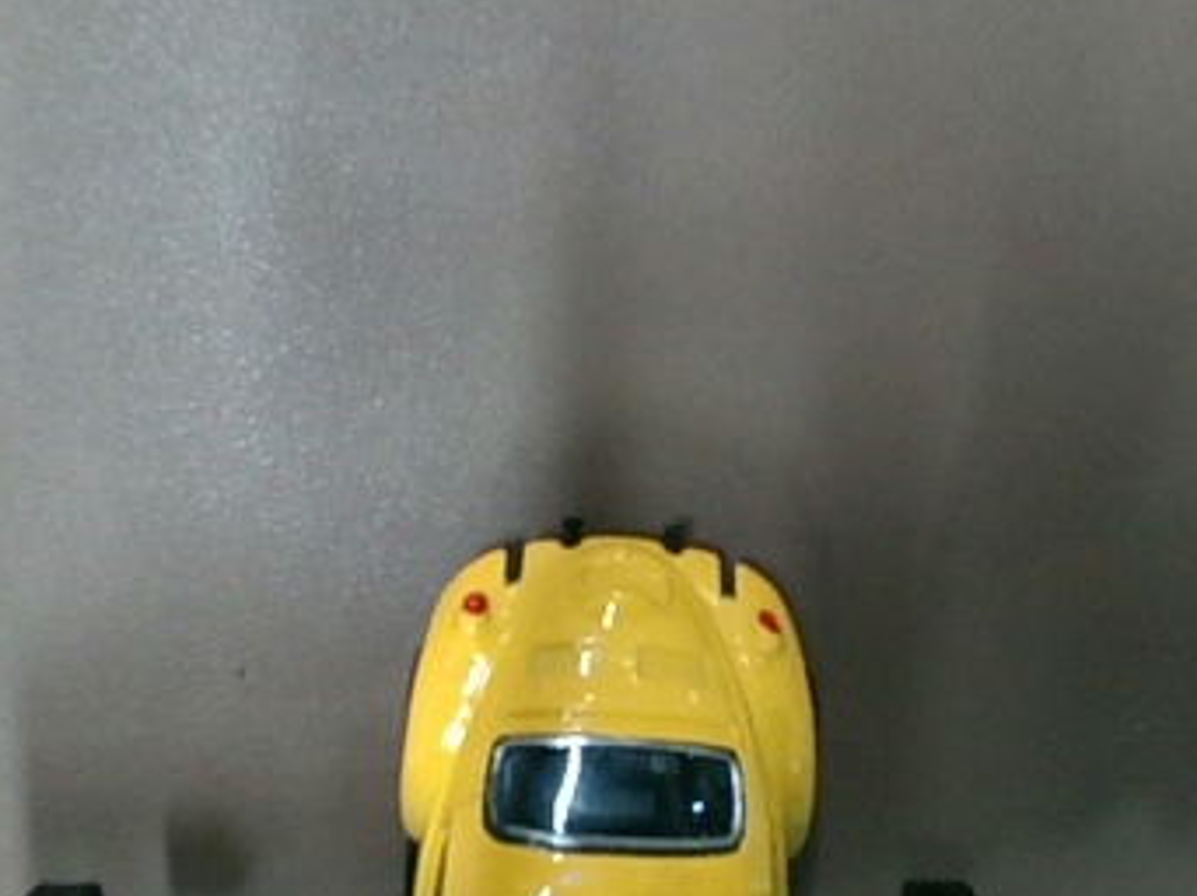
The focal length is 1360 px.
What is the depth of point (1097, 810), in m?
0.167
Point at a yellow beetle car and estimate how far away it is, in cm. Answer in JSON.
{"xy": [607, 747], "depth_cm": 13.1}
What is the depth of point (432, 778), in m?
0.142
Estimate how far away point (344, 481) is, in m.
0.161
